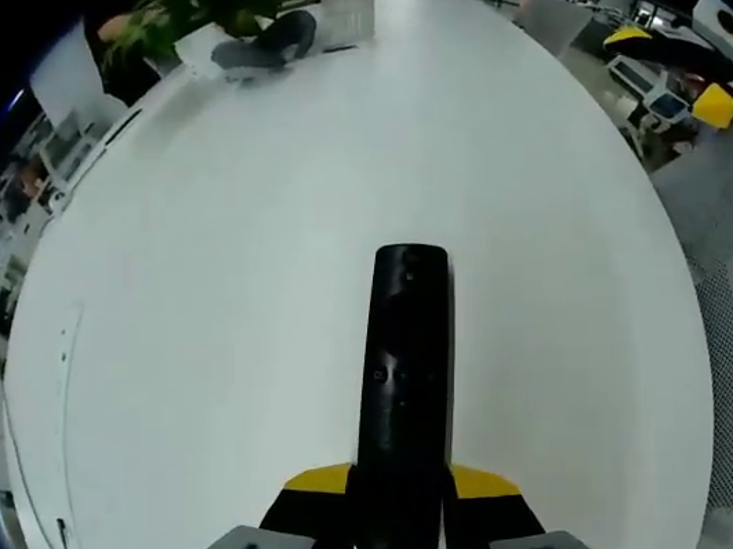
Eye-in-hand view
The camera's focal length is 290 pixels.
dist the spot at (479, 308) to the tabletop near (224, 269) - 15.9 cm.
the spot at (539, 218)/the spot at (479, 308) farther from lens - The spot at (539, 218).
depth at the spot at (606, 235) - 15.5 cm.
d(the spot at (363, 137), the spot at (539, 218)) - 14.8 cm.
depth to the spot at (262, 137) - 24.7 cm.
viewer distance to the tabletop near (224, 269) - 17.8 cm.
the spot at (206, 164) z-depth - 24.5 cm.
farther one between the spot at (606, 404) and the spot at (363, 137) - The spot at (363, 137).
